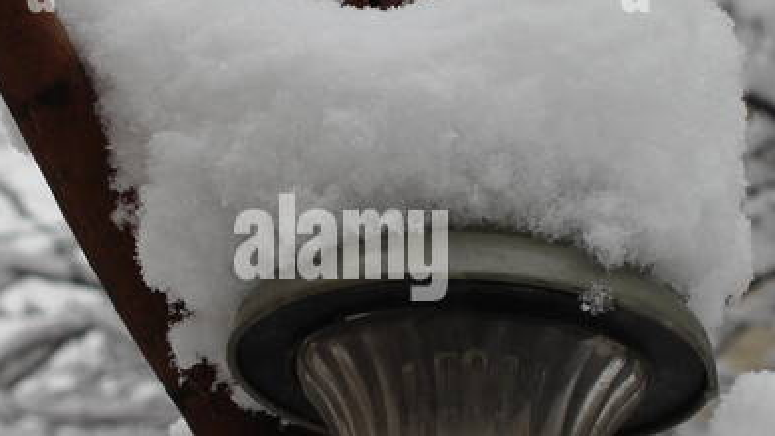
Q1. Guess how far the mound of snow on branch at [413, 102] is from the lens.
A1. 115.3cm.

